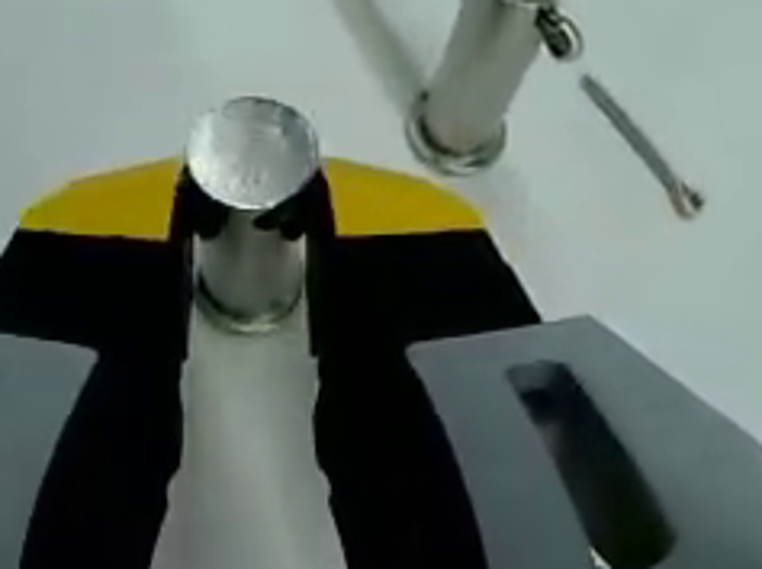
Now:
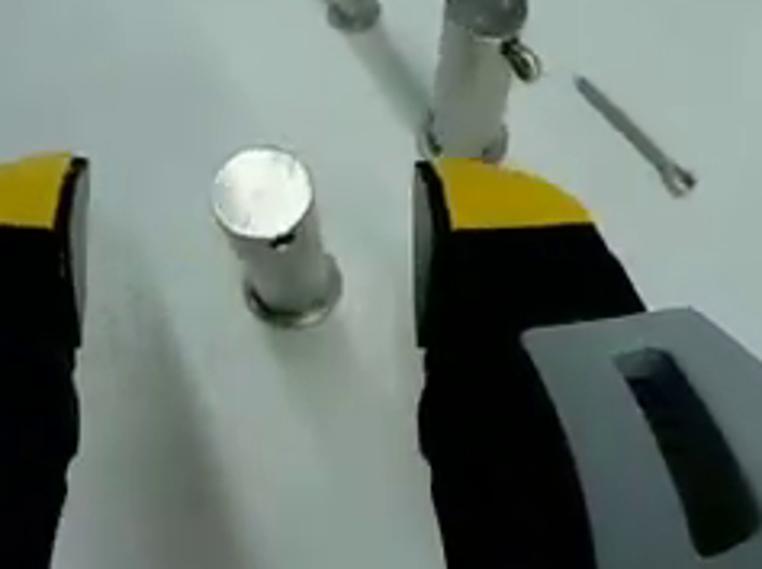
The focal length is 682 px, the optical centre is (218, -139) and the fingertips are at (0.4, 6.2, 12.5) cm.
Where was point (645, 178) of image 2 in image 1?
[650, 194]
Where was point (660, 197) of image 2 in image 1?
[665, 216]
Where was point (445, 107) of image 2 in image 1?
[446, 86]
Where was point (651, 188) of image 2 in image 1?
[656, 205]
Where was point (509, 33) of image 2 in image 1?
[546, 0]
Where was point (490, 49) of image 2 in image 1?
[521, 17]
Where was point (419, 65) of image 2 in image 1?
[415, 38]
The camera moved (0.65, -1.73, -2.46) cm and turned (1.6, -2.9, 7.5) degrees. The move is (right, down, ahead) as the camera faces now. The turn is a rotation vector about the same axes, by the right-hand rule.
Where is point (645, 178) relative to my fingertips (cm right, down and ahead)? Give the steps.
In image 1: (650, 194)
Lens distortion: too large to triangulate
Depth ≈ 15.2 cm
Right of the camera ≈ 12.3 cm
Down from the camera ≈ 9.1 cm
Offset = (right, down, depth) − fingertips = (12.3, 9.1, 15.2) − (0.4, 6.2, 12.5) = (11.9, 2.9, 2.7) cm
Would the fingertips close on that exact spot? no
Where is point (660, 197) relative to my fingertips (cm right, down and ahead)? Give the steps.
In image 1: (665, 216)
Lens distortion: too large to triangulate
Depth ≈ 14.5 cm
Right of the camera ≈ 12.5 cm
Down from the camera ≈ 9.5 cm
Offset = (right, down, depth) − fingertips = (12.5, 9.5, 14.5) − (0.4, 6.2, 12.5) = (12.1, 3.3, 2.0) cm
Would the fingertips close on that exact spot? no
